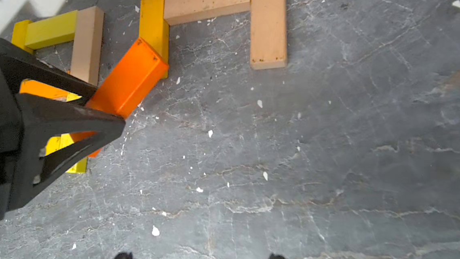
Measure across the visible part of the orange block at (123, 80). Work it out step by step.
True size ≈ 3.2 cm
Edges: (112, 70), (144, 97)
Size in pixels = √((144 − 112)² + (97 − 70)²) = 42 px
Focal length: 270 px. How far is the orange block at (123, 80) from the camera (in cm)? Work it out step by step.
Depth = focal length × true size / size in pixels = 270 × 3.2 / 42 = 20.6 cm
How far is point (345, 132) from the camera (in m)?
0.207
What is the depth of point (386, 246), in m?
0.184
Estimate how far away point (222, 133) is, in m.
0.243
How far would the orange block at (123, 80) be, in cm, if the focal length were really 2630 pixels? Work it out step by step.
Depth = focal length × true size / size in pixels = 2630 × 3.2 / 42 = 200.4 cm
